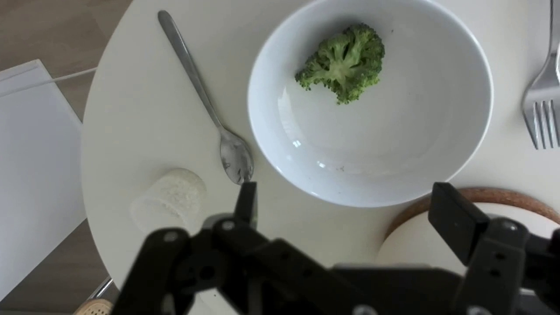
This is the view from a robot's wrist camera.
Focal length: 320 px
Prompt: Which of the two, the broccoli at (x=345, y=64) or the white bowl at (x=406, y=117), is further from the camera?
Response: The white bowl

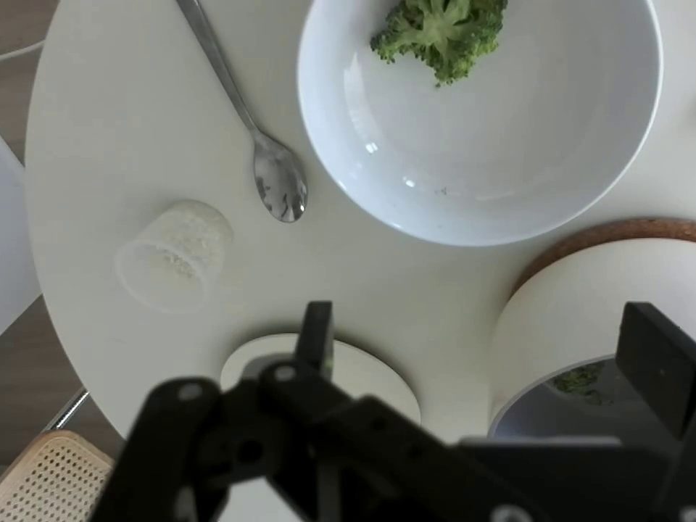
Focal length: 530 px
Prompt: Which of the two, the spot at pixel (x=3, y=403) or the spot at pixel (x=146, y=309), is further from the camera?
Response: The spot at pixel (x=3, y=403)

